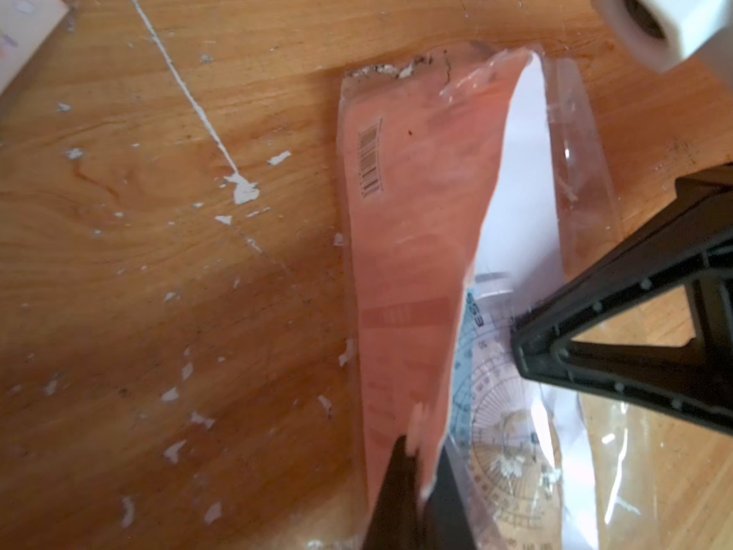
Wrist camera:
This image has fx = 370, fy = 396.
- Give me the range from the camera to point (568,342). In m, please. Tell me briefly.
- Estimated at 0.130 meters.
- What's the depth of point (69,265) in this frame? In m, please. Tell me briefly.
- I'd estimate 0.142 meters.
- Quick sanity check: point (82,127) more than 0.3 meters out from the camera?
- No
- the depth at point (61,186)? In m, please. Tell me briefly.
- Its depth is about 0.146 meters.
- Estimate depth: point (185,280). In m, please. Tell me briefly.
- Somewhere near 0.149 meters.
